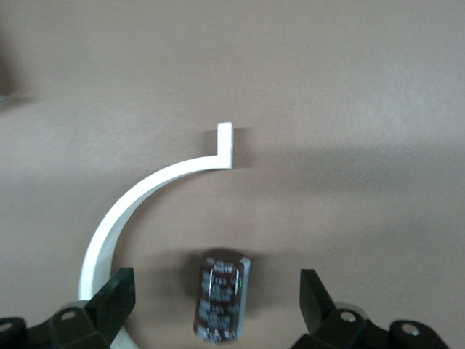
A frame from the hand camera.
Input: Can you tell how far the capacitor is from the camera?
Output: 15.6 centimeters
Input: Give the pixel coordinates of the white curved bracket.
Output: <145, 197>
